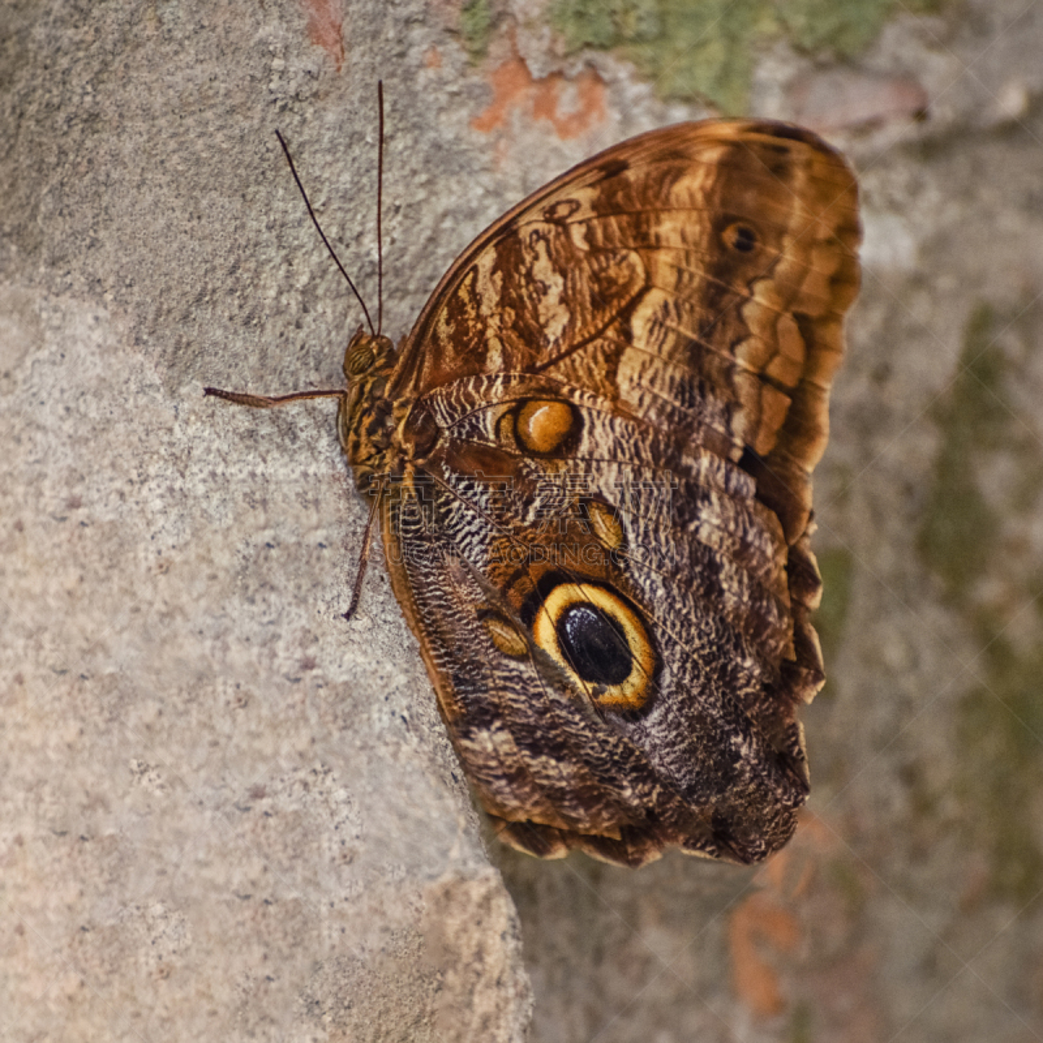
The real-world width of the owl butterfly near (x=623, y=490) is close to 65 millimeters.
